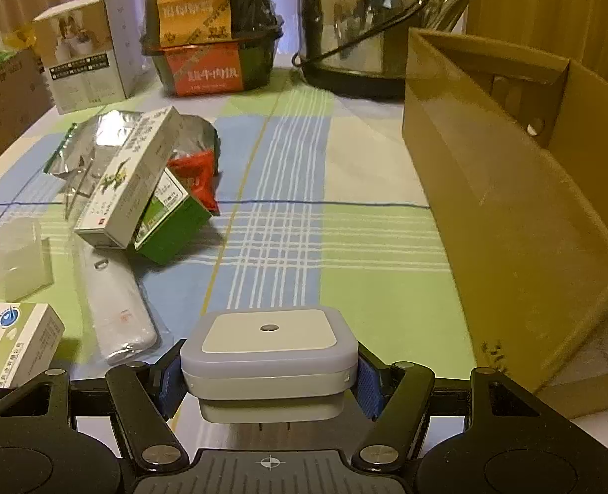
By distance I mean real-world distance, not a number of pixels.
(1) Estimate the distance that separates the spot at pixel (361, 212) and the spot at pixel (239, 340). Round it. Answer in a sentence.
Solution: The segment joining the spot at pixel (361, 212) and the spot at pixel (239, 340) has a length of 0.22 m.
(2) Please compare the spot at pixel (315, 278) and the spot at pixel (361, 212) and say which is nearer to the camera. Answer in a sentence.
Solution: Of the spot at pixel (315, 278) and the spot at pixel (361, 212), the shallower in depth is the spot at pixel (315, 278).
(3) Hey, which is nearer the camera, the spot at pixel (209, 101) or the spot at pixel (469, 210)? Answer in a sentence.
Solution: Weighing the spot at pixel (209, 101) against the spot at pixel (469, 210) for camera distance, the nearer is the spot at pixel (469, 210).
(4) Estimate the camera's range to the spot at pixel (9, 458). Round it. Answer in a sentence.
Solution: The image puts the spot at pixel (9, 458) at a depth of 0.04 m.
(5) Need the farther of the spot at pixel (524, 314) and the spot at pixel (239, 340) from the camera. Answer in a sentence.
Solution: Given the spot at pixel (524, 314) and the spot at pixel (239, 340), the farther one from the lens is the spot at pixel (524, 314).
